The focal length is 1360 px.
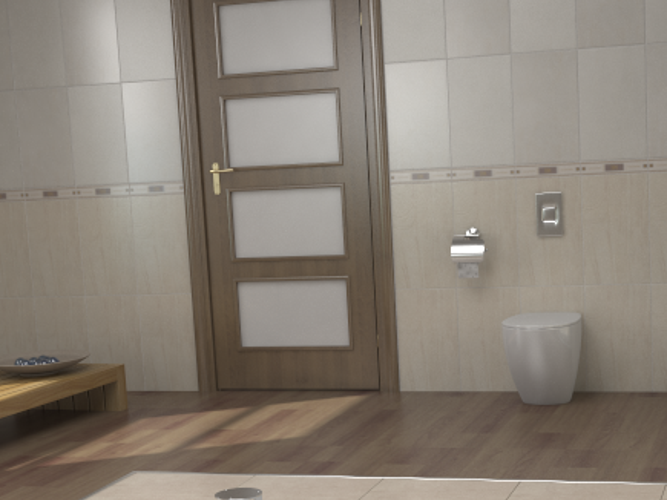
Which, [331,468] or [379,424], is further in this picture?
[379,424]

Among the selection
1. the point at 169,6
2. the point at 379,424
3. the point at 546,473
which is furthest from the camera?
the point at 169,6

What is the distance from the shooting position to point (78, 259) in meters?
7.10

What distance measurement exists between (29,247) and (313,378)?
1678 millimetres

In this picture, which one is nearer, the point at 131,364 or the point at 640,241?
the point at 640,241

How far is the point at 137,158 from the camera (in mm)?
6942

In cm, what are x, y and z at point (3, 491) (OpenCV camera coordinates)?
(-122, 89, 500)

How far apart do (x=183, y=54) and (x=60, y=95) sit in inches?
28.3

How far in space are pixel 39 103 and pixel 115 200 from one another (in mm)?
642

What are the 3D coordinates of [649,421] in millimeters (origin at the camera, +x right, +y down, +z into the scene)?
(1312, 709, 5581)

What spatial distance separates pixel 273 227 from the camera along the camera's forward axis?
6.77 m

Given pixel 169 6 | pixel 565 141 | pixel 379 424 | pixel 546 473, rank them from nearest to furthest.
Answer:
pixel 546 473 < pixel 379 424 < pixel 565 141 < pixel 169 6

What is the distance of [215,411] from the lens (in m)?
6.35

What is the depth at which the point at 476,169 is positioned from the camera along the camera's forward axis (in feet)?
21.0

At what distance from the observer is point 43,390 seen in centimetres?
595

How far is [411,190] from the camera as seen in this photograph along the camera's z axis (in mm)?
6503

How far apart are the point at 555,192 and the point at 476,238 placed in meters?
0.43

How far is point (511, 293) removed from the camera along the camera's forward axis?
6387 millimetres

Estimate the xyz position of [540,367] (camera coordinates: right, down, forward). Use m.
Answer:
(0.91, 0.51, 5.91)

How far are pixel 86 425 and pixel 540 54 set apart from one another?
2670 mm

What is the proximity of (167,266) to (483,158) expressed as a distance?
1717mm

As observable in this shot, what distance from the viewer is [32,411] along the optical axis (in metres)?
6.63

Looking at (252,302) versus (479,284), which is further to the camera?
(252,302)
